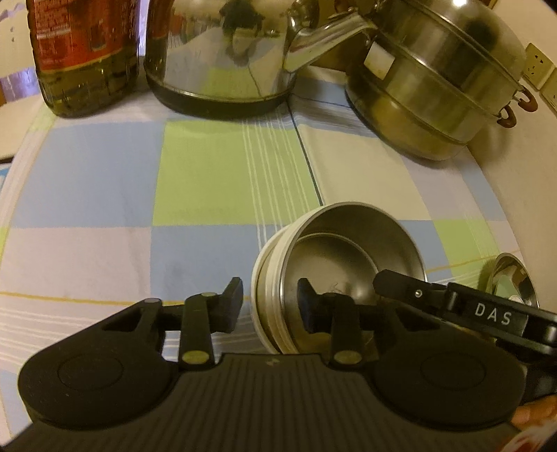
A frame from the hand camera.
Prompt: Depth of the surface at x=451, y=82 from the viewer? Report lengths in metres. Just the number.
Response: 0.243

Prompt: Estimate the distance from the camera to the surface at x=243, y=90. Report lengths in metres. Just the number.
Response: 0.287

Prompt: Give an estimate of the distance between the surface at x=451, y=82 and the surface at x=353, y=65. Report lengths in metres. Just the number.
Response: 0.169

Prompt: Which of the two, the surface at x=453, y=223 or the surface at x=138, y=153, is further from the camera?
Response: surface at x=453, y=223

